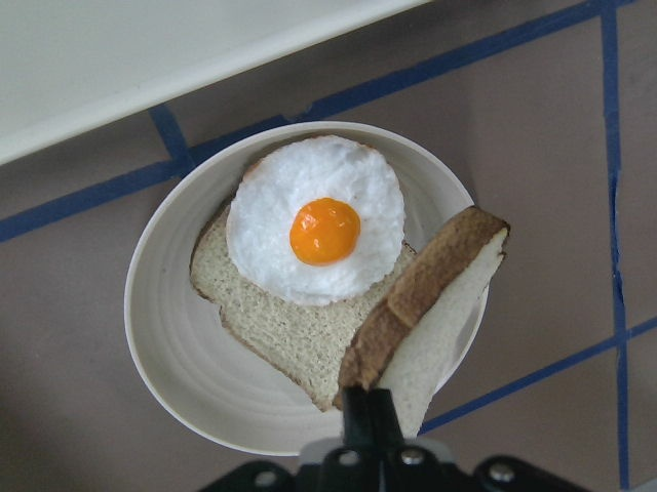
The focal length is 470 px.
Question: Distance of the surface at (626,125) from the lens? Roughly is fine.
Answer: Approximately 29 centimetres

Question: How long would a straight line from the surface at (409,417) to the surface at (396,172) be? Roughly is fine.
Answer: Approximately 13 centimetres

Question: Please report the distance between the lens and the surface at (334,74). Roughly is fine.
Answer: Approximately 24 centimetres

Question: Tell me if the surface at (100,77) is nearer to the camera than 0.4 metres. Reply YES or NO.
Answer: YES

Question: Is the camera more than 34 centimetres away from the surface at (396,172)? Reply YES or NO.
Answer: NO

